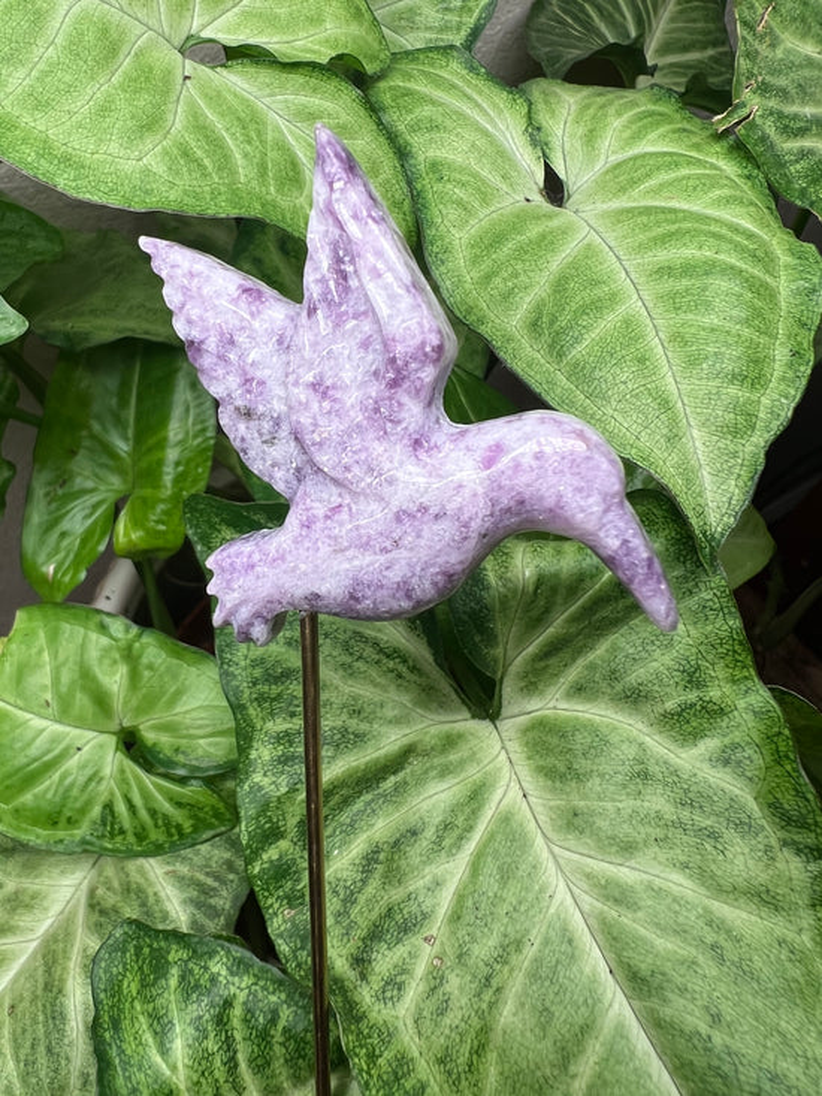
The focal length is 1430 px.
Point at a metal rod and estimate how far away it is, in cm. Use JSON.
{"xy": [314, 851], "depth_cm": 17.6}
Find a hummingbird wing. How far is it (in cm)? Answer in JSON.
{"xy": [363, 332], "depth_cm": 15.7}
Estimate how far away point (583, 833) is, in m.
0.215
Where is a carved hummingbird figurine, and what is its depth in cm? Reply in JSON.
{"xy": [378, 432], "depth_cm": 15.9}
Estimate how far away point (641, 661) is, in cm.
22.3
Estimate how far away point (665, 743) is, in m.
0.218
